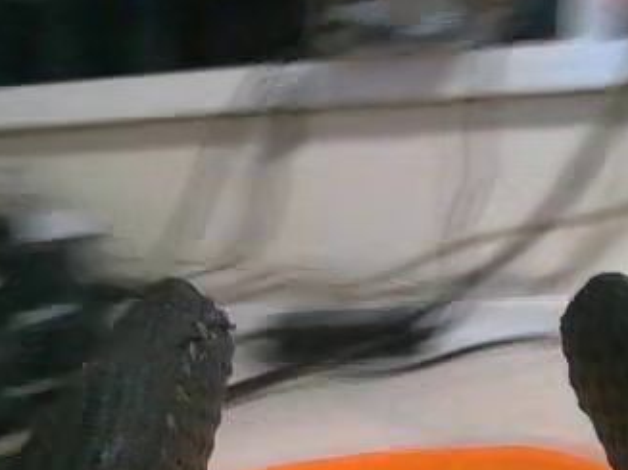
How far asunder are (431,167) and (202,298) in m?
0.564

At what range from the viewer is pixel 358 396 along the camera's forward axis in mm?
539

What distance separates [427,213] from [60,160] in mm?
361

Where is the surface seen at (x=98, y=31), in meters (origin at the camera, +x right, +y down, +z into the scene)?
(-0.218, -0.205, 0.795)

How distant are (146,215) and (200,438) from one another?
0.660m

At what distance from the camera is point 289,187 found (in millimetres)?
681

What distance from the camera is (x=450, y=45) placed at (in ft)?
1.922

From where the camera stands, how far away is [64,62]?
0.770m

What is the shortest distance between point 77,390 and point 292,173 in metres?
0.610

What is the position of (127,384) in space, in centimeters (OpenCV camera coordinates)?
(-1.8, 1.4, 7.3)

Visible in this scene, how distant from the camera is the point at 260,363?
618 mm

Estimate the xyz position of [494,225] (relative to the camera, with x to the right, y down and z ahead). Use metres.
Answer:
(0.148, -0.007, 0.631)

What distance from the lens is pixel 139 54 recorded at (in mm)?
778

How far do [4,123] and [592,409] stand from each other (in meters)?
0.741

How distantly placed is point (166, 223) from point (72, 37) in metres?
0.218

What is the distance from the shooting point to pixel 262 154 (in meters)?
0.687

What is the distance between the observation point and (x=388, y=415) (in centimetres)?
50.4

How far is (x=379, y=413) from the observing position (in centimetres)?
50.9
